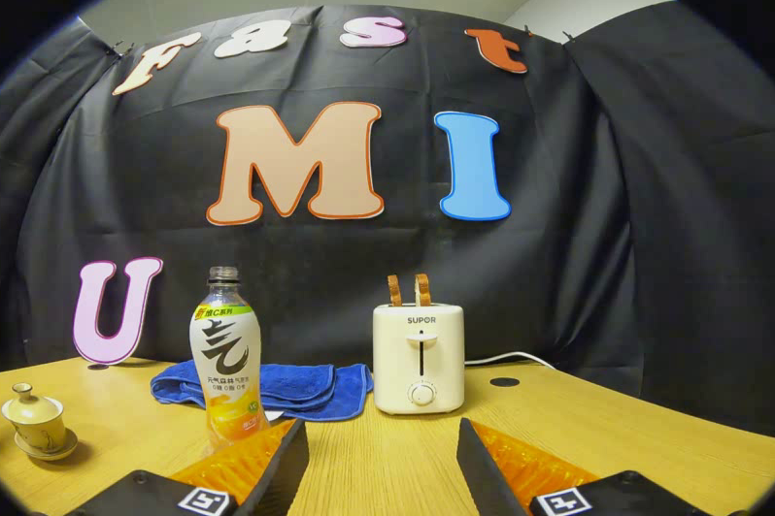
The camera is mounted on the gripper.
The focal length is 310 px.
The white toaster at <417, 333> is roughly 12.6cm across.
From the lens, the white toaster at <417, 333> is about 40.5cm away.
